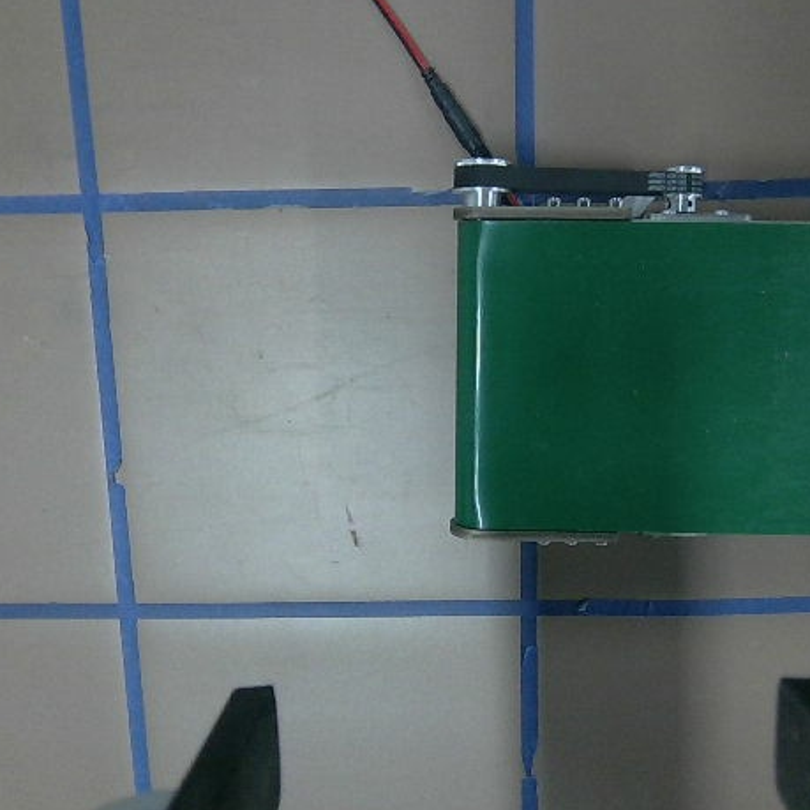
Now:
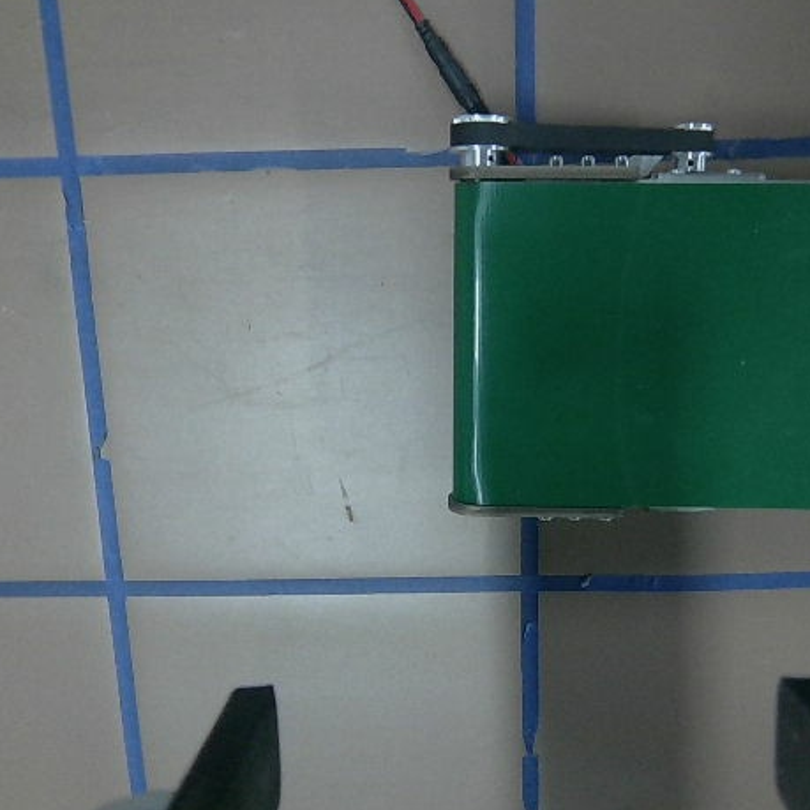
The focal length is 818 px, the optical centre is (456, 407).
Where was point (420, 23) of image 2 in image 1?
[426, 71]
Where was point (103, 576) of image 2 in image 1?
[115, 599]
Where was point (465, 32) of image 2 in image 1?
[468, 81]
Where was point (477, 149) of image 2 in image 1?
[479, 190]
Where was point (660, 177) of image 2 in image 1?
[652, 217]
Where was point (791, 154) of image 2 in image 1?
[777, 196]
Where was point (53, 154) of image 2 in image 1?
[76, 191]
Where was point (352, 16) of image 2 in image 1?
[361, 66]
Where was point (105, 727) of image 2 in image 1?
[112, 748]
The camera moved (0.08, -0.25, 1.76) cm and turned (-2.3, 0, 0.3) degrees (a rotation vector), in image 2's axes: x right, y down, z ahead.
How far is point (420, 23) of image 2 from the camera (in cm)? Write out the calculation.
In image 1: (426, 71)
Lens distortion: small
With the camera's turn undone = (426, 71) rotated by (2.3, 0, -0.3) degrees = (424, 32)
Disparity in y = 32 - 23 = 9 px, too small to triangulate
Estimated depth: about 40.6 cm
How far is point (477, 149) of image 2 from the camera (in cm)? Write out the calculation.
In image 1: (479, 190)
Lens distortion: small
With the camera's turn undone = (479, 190) rotated by (2.3, 0, -0.3) degrees = (478, 154)
Disparity in y = 154 - 149 = 5 px, too small to triangulate
Estimated depth: about 35.2 cm
